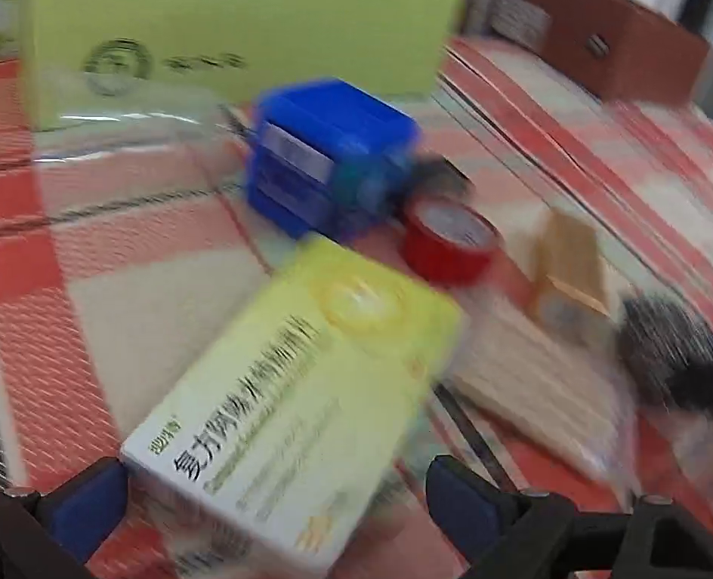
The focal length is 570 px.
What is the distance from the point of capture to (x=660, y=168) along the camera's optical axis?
46.6 centimetres

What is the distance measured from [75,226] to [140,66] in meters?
0.11

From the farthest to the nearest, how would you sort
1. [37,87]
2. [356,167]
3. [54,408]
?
[37,87], [356,167], [54,408]

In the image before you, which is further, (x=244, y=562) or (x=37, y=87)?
(x=37, y=87)

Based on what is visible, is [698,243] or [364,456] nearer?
[364,456]

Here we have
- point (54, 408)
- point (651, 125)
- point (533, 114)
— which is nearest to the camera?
point (54, 408)

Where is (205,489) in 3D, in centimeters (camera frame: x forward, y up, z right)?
(13.0, -5.0, -3.7)

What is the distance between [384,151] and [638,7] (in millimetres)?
731

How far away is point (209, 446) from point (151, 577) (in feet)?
0.14

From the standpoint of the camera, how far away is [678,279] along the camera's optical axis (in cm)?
33.0

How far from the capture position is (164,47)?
26.8 centimetres

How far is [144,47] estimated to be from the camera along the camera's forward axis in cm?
26.1

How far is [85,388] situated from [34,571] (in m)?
0.12

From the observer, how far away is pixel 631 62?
0.52 meters

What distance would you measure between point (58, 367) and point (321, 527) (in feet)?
0.35

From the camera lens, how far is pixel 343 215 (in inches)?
9.13

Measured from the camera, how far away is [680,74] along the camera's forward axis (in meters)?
0.60

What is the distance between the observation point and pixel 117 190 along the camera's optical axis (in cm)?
24.0

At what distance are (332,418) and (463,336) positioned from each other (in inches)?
3.41

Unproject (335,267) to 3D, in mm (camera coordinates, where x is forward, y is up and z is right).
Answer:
(202, 8, -7)

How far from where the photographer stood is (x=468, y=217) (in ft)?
0.87

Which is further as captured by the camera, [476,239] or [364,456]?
[476,239]

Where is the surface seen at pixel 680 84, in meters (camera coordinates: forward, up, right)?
(0.622, 0.273, 0.438)
